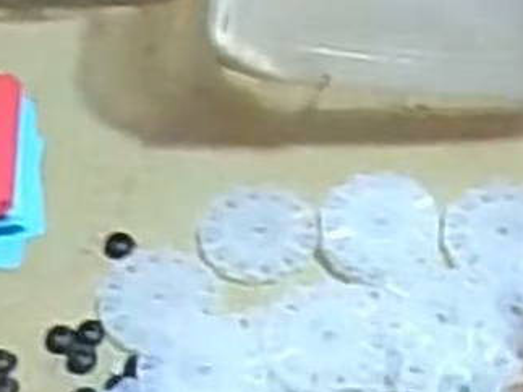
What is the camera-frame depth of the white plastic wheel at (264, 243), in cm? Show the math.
Opposite edges: (196, 237), (317, 237)
True size parallel to the image plane ≈ 4.1 cm
Size in pixels = 317 − 196 = 121 px
Focal length ≈ 1180 px
Distance = focal length × true size ÷ size in pixels = 1180 × 4.1 ÷ 121 = 40.0 cm
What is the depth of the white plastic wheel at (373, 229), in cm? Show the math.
Opposite edges: (318, 228), (439, 228)
True size parallel to the image plane ≈ 4.1 cm
Size in pixels = 439 − 318 = 121 px
Distance = focal length × true size ÷ size in pixels = 1180 × 4.1 ÷ 121 = 40.0 cm
